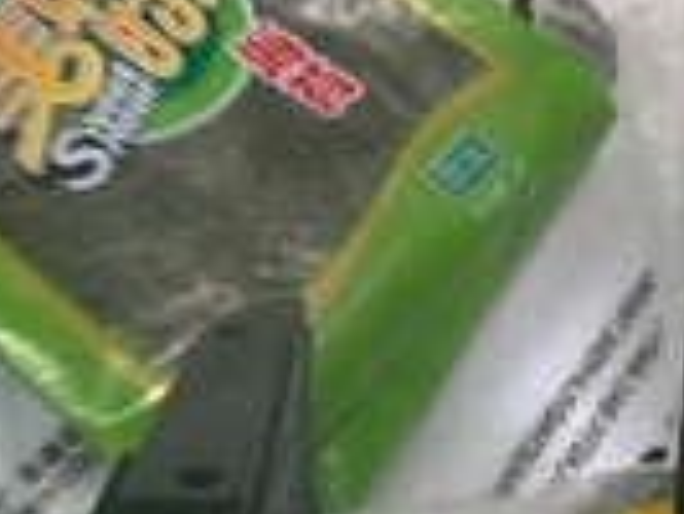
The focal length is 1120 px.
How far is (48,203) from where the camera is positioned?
156mm

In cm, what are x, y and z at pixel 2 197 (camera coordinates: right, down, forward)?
(-4.6, -0.8, 15.4)

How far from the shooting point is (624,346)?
0.611ft

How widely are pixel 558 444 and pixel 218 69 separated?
7.9cm

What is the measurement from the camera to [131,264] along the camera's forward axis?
15.5cm

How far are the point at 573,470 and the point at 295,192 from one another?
0.198ft

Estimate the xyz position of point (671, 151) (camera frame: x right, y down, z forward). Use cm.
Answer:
(6.3, -2.0, 21.2)

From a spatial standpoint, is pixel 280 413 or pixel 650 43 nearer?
pixel 280 413

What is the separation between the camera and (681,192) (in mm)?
207

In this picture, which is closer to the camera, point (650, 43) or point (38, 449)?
point (38, 449)

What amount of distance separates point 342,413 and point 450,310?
1.01 inches

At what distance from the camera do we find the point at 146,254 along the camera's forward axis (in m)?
0.156

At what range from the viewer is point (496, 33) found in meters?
0.193

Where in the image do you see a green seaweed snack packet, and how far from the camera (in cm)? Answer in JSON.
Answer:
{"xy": [79, 89], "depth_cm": 16.8}

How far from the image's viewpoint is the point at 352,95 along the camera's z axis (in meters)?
0.180

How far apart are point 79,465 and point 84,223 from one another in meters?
0.033

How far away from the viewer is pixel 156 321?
0.495ft
